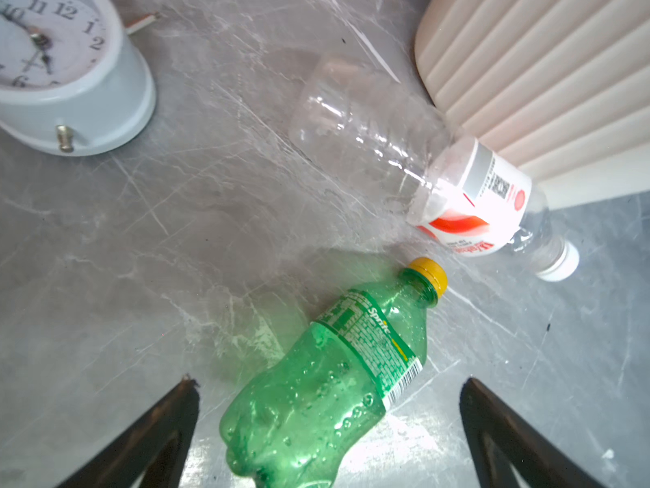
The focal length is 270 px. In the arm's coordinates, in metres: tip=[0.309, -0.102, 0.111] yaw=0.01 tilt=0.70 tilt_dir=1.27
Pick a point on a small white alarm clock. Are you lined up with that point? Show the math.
Small white alarm clock: pixel (46, 59)
Where the gripper would land if it went straight down: (303, 363)
Offset right in the picture ≈ -0.136 m
Offset up in the picture ≈ 0.144 m
Picture right, in the arm's axes = (cos(yaw), sin(yaw)) = (cos(0.01), sin(0.01)) = (1.000, 0.010)
Picture up, in the arm's axes = (-sin(yaw), cos(yaw)) = (-0.010, 1.000)
Move = offset right * picture right + offset up * picture up = -0.136 * (1.000, 0.010) + 0.144 * (-0.010, 1.000) = (-0.137, 0.143) m
New position = tip + move = (0.309, -0.102) + (-0.137, 0.143) = (0.172, 0.041) m
Distance to move = sqrt((-0.137)^2 + 0.143^2) = 0.198 m
Lined up (within 0.02 m)? 0.198 >= 0.02, so no
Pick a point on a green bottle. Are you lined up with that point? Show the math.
Green bottle: pixel (308, 407)
Where the gripper would land if it went straight down: (303, 363)
Offset right in the picture ≈ 0.002 m
Offset up in the picture ≈ -0.017 m
Picture right, in the arm's axes = (cos(yaw), sin(yaw)) = (cos(0.01), sin(0.01)) = (1.000, 0.010)
Picture up, in the arm's axes = (-sin(yaw), cos(yaw)) = (-0.010, 1.000)
Move = offset right * picture right + offset up * picture up = 0.002 * (1.000, 0.010) + (-0.017) * (-0.010, 1.000) = (0.002, -0.017) m
New position = tip + move = (0.309, -0.102) + (0.002, -0.017) = (0.311, -0.119) m
Distance to move = sqrt(0.002^2 + (-0.017)^2) = 0.017 m
Lined up (within 0.02 m)? 0.017 < 0.02, so yes
